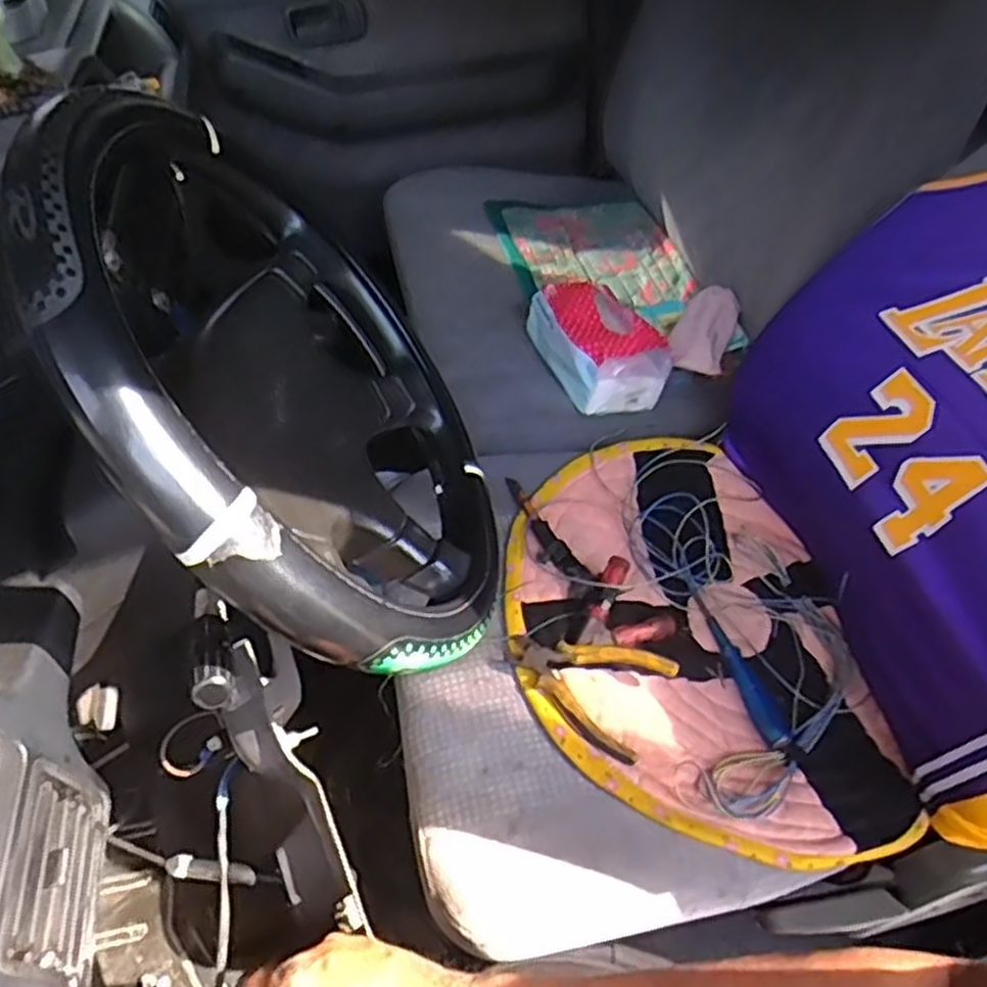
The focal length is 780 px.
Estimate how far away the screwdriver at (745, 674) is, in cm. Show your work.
Opposite edges: (696, 592), (777, 749)
Physical span across the view ≈ 17.5 cm
Span in the image = √((777 - 696)² + (749 - 592)²) = 177 px
Distance from the camera = focal length × physical span / span in the image = 780 × 17.5 / 177 = 77.1 cm
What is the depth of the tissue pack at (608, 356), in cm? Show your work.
Opposite edges: (534, 346), (669, 346)
Physical span across the view ≈ 17.9 cm
Span in the image = 669 - 534 = 135 px
Distance from the camera = focal length × physical span / span in the image = 780 × 17.9 / 135 = 103.4 cm
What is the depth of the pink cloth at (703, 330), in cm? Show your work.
Opposite edges: (718, 286), (689, 371)
Physical span across the view ≈ 12.3 cm
Span in the image = √((718 - 689)² + (371 - 286)²) = 90 px
Distance from the camera = focal length × physical span / span in the image = 780 × 12.3 / 90 = 106.6 cm
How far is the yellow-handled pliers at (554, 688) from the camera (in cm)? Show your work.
Opposite edges: (508, 639), (635, 761)
Physical span across the view ≈ 16.2 cm
Span in the image = √((635 - 508)² + (761 - 639)²) = 176 px
Distance from the camera = focal length × physical span / span in the image = 780 × 16.2 / 176 = 71.8 cm
